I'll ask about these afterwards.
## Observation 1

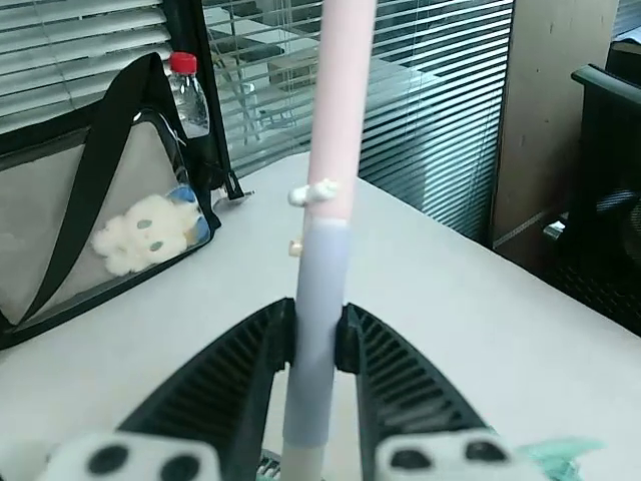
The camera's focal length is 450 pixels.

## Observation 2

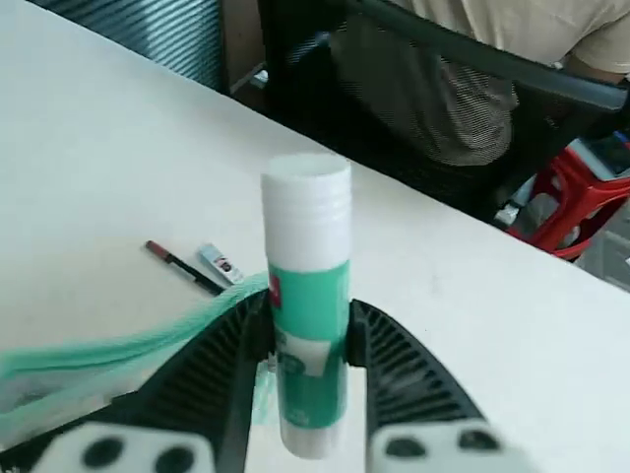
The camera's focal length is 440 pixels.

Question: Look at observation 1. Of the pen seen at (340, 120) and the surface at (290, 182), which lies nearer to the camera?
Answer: The pen seen at (340, 120) is closer to the camera.

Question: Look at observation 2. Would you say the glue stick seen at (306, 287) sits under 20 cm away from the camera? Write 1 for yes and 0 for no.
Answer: 1

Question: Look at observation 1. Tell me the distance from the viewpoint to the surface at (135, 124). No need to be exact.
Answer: 54 cm, roughly.

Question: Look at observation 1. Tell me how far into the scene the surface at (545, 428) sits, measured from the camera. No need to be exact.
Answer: About 41 cm from the camera.

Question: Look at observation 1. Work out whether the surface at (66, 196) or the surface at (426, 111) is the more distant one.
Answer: The surface at (426, 111).

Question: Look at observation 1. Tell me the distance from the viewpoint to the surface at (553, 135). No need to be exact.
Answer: Approximately 127 cm.

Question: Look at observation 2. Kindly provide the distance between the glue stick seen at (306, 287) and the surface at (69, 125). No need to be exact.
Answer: Estimated: 50 cm.

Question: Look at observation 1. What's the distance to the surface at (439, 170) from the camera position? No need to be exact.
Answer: I'd estimate 118 cm.

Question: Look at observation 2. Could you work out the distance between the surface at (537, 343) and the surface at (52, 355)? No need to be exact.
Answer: Approximately 45 cm.

